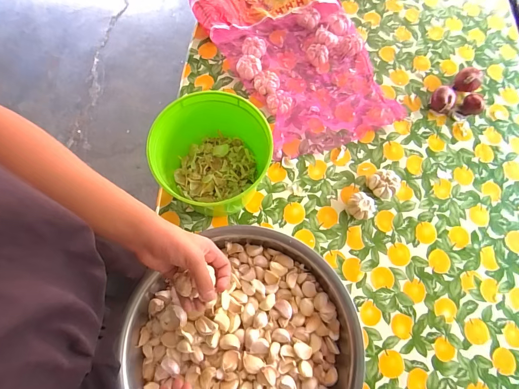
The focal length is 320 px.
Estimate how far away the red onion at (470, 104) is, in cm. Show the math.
Endpoints: (458, 106), (484, 106)
Real size ≈ 6.2 cm
Size in pixels = 484 - 458 = 26 px
Depth = focal length * real size / size in pixels = 320 * 6.2 / 26 = 76.3 cm
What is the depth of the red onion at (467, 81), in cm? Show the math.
Endpoints: (453, 79), (482, 79)
Real size ≈ 7.0 cm
Size in pixels = 482 - 453 = 29 px
Depth = focal length * real size / size in pixels = 320 * 7.0 / 29 = 77.2 cm
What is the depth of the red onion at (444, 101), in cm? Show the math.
Endpoints: (443, 85), (443, 113)
Real size ≈ 6.7 cm
Size in pixels = 113 - 85 = 28 px
Depth = focal length * real size / size in pixels = 320 * 6.7 / 28 = 76.6 cm
